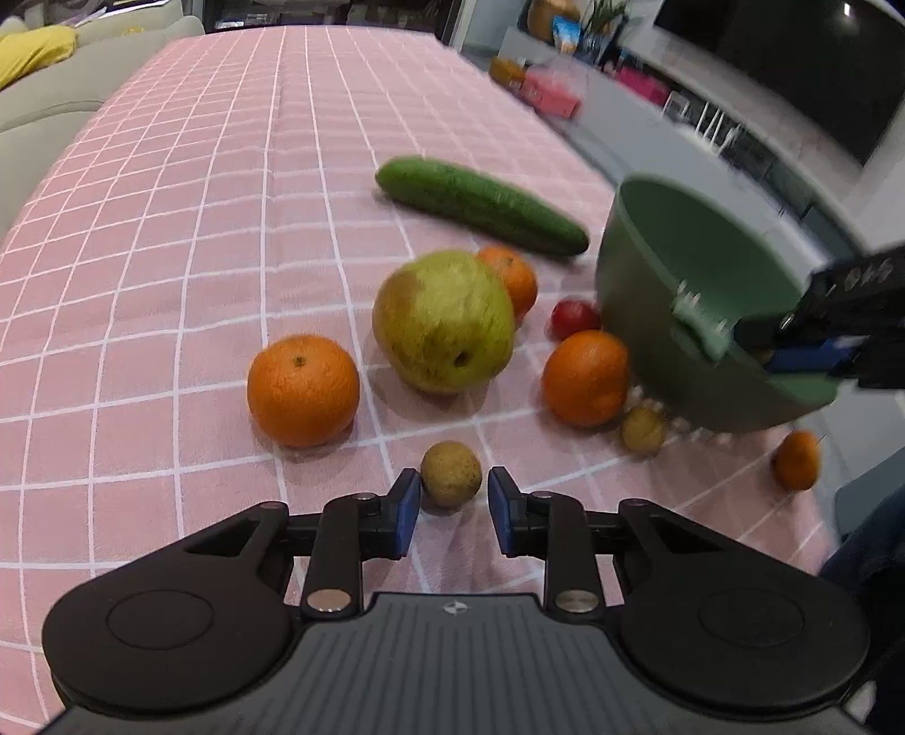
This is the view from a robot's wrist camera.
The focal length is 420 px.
> If you convert top-origin pixel y to y-up coordinates using y' = height - y, which has the smaller y', the small orange at (x=796, y=459) or the cucumber?
A) the cucumber
B) the small orange
B
> Which of the two gets the smaller horizontal pixel coordinate, the cucumber or the small orange at (x=796, y=459)?
A) the small orange
B) the cucumber
B
> Would pushing the cucumber to the right, as seen from the camera, move it toward the small orange at (x=796, y=459)?
A) yes
B) no
A
